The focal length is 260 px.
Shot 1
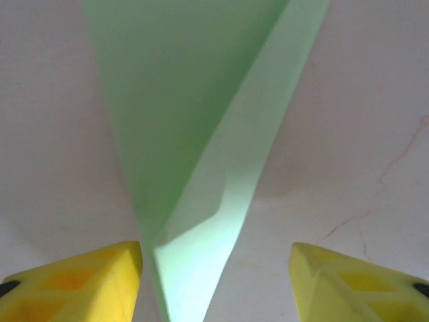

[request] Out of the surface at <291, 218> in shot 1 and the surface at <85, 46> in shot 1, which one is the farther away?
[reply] surface at <291, 218> in shot 1
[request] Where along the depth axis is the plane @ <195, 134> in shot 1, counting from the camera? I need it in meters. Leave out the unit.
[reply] 0.105
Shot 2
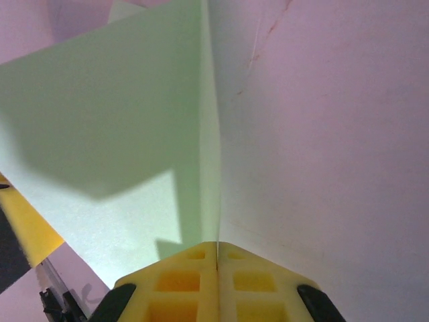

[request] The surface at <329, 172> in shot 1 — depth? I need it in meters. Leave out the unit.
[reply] 0.112
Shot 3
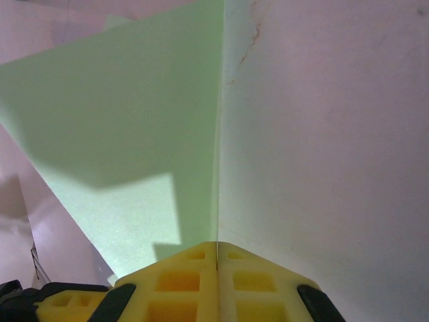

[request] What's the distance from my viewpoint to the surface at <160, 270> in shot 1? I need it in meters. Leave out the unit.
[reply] 0.128
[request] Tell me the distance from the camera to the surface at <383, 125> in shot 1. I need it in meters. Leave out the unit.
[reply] 0.105
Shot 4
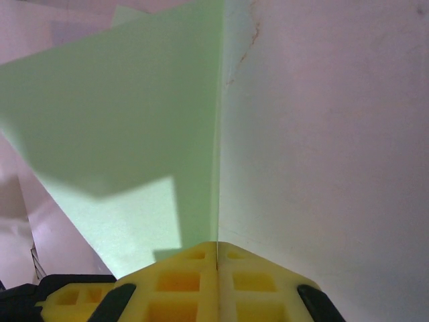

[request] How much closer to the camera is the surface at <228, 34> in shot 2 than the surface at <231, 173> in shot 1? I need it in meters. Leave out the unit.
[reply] 0.026
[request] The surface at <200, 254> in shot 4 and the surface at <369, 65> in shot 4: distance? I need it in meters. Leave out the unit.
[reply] 0.070
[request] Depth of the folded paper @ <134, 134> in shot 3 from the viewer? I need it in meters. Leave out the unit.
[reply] 0.135
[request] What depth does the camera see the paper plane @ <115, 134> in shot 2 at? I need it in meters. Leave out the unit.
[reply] 0.101
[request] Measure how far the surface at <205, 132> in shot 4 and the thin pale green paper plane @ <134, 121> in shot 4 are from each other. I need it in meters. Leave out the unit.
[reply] 0.036
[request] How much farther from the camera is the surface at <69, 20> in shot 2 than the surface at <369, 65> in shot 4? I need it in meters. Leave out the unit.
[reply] 0.107
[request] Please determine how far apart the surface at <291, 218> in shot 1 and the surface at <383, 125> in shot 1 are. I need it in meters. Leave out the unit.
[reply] 0.054
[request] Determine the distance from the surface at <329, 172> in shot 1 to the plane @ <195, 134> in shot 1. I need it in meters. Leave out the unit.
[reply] 0.059
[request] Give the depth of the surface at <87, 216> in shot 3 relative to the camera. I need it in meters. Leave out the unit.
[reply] 0.183
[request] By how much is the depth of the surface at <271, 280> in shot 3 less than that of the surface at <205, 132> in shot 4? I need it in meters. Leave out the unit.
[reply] 0.040
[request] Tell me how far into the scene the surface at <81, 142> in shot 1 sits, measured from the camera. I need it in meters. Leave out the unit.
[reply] 0.105
